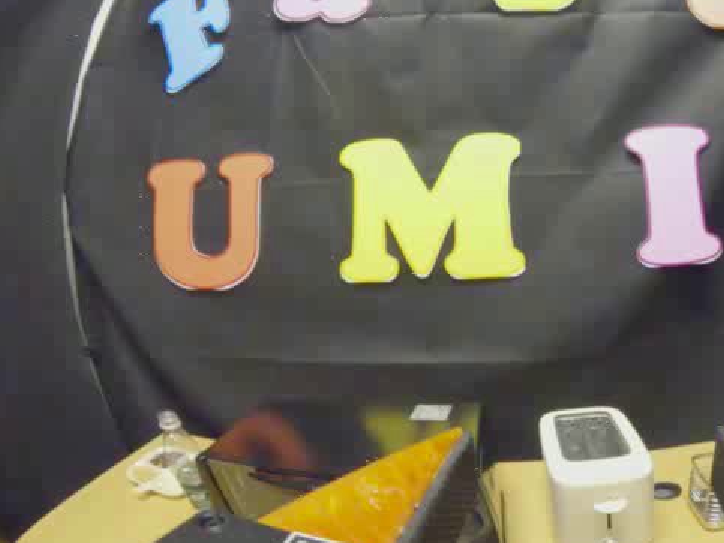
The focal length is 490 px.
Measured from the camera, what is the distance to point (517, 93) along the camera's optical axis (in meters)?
0.858

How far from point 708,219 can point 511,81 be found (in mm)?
499

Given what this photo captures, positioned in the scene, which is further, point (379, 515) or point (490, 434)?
point (490, 434)

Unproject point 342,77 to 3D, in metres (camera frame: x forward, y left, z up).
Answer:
(0.931, 0.070, 0.435)

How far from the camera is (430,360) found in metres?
0.902

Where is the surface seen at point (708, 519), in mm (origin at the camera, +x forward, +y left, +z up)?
(460, -419, -409)

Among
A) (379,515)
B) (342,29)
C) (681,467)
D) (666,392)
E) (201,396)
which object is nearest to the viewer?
(379,515)

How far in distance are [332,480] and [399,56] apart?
0.849 m

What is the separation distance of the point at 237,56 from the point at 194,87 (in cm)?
12.7

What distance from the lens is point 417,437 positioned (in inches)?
22.48

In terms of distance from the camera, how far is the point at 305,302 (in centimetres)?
97.8

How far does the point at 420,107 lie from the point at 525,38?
0.265 metres

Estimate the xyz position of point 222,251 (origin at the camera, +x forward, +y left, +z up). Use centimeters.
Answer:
(100.9, 30.5, 4.3)

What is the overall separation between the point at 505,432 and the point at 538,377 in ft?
0.479

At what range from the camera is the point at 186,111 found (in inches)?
39.74

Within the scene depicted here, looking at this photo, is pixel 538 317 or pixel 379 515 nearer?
pixel 379 515

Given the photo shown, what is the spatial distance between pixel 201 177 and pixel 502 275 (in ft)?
2.232

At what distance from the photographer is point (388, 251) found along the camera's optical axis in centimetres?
94.3

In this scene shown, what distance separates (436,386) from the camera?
0.899 meters

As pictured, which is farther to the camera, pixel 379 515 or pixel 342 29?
pixel 342 29

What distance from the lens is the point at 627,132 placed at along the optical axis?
789mm

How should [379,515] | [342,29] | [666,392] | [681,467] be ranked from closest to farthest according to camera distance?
[379,515], [681,467], [666,392], [342,29]

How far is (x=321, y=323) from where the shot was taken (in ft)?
3.188
